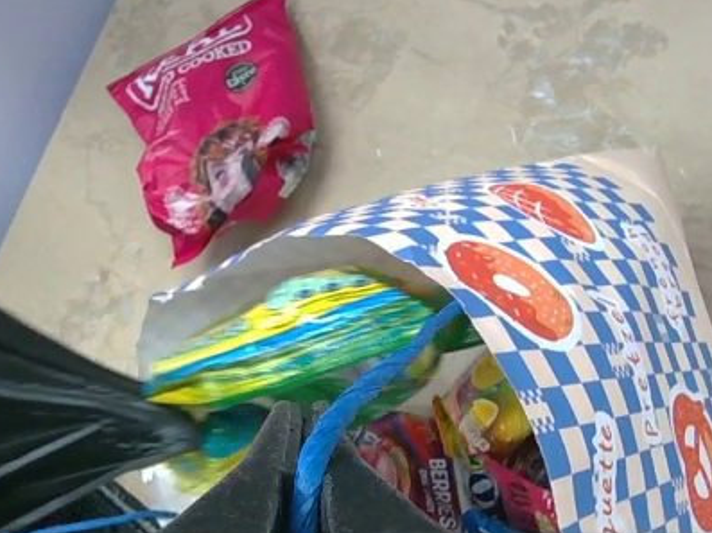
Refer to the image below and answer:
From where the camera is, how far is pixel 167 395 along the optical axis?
0.751ft

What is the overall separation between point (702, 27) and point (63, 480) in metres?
0.51

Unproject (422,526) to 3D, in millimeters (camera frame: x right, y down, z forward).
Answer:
(8, 30, 80)

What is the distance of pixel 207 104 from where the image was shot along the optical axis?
63.4 centimetres

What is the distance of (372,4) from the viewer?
0.66 metres

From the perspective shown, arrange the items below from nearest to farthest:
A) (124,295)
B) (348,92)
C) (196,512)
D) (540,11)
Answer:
(196,512) < (540,11) < (348,92) < (124,295)

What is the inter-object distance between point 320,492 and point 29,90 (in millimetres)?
840

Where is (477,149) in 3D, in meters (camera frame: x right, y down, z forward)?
(0.096, -0.091, 0.576)

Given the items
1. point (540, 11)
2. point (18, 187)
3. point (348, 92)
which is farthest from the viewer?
point (18, 187)

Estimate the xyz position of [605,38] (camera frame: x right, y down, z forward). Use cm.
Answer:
(18.6, -16.9, 55.7)

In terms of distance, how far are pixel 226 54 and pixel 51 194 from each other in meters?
0.29

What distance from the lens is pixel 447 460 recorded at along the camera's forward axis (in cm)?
43.6

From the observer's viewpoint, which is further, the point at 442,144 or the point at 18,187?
the point at 18,187

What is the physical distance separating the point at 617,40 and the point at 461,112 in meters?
0.12

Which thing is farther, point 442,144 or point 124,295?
point 124,295

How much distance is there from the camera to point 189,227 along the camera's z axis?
1.976 ft

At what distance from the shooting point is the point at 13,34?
2.544 ft

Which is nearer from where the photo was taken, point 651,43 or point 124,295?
point 651,43

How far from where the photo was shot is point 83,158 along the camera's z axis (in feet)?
2.58

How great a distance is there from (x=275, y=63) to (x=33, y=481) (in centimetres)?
48.6

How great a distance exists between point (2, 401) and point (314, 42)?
1.782 feet

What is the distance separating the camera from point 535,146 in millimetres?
557

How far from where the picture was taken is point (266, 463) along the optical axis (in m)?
0.10
